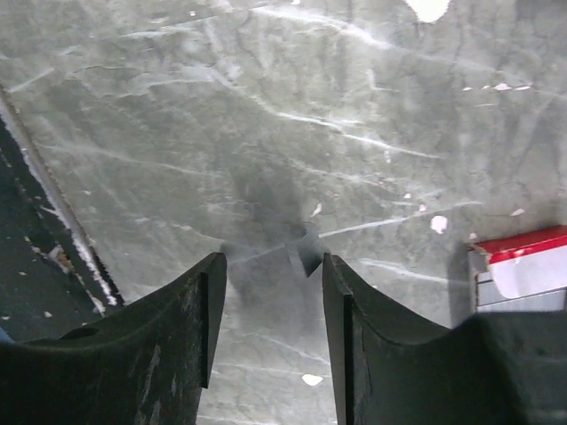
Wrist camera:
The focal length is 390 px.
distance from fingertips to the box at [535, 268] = 9.3 cm
